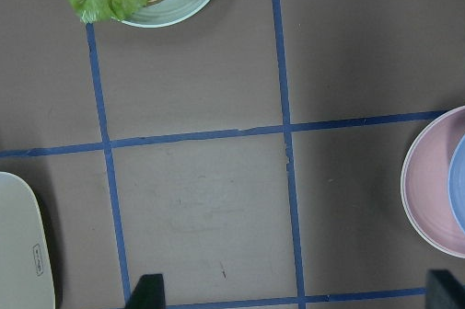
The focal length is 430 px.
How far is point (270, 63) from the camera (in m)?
0.55
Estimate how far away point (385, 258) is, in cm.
57.7
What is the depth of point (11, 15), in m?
0.56
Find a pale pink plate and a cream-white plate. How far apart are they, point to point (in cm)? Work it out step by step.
Pale pink plate: pixel (425, 168), depth ≈ 54.9 cm
Cream-white plate: pixel (188, 2), depth ≈ 53.4 cm
Difference across the image ≈ 36.9 cm
Depth difference = 54.9 - 53.4 = 1.5 cm
Distance = sqrt(difference across the image^2 + depth difference^2) = sqrt(36.9^2 + 1.5^2) = 36.9 cm
